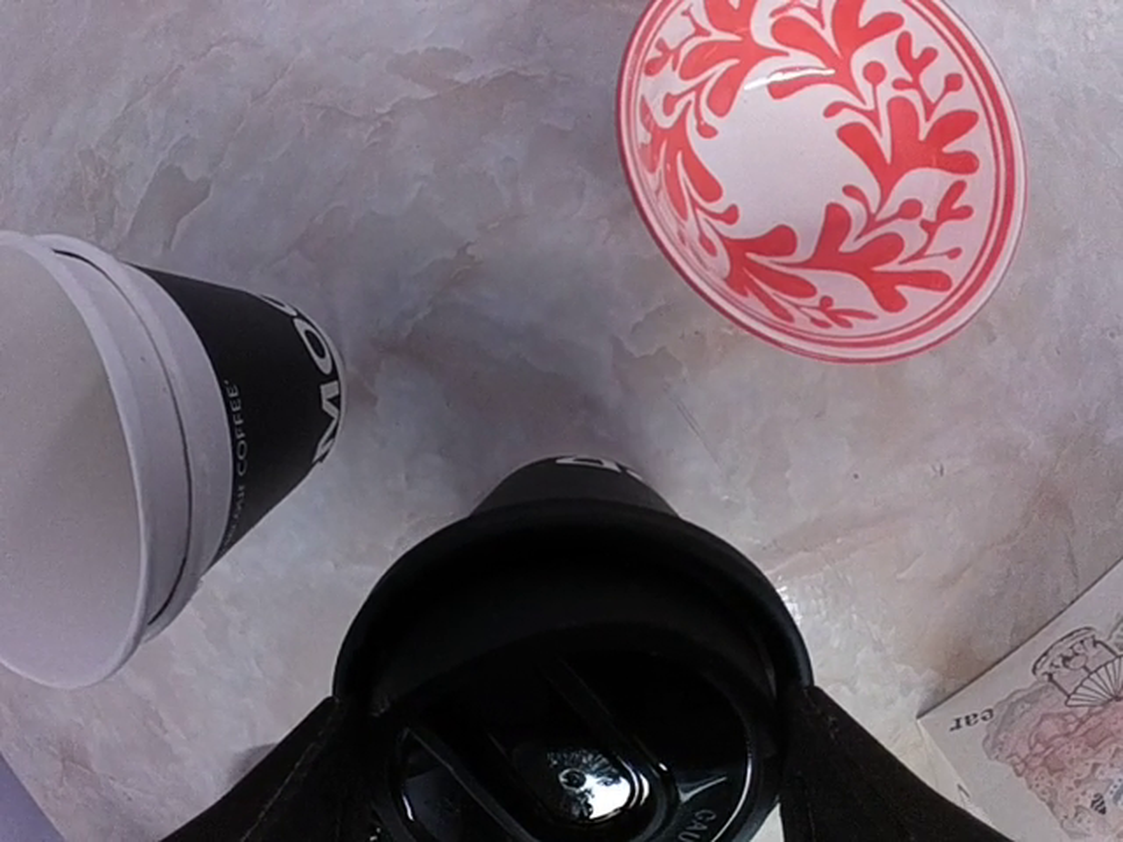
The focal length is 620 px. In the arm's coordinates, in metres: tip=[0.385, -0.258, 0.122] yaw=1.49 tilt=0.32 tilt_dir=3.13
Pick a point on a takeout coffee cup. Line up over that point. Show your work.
Takeout coffee cup: pixel (169, 402)
Spot straight below the gripper: (571, 728)
Error right in the image ≈ -0.066 m
Error up in the image ≈ 0.055 m
Image right, in the arm's axes = (cos(yaw), sin(yaw)) = (cos(1.49), sin(1.49)) = (0.081, 0.997)
Image up, in the arm's axes = (-sin(yaw), cos(yaw)) = (-0.997, 0.081)
Move = error right · image right + error up · image up = -0.066 · (0.081, 0.997) + 0.055 · (-0.997, 0.081) = (-0.060, -0.061) m
Goal = tip + move = (0.385, -0.258) + (-0.060, -0.061) = (0.325, -0.319) m
Distance to move = √((-0.060)² + (-0.061)²) = 0.086 m
Lined up to begin with (within 0.02 m)? 0.086 ≥ 0.02, so no
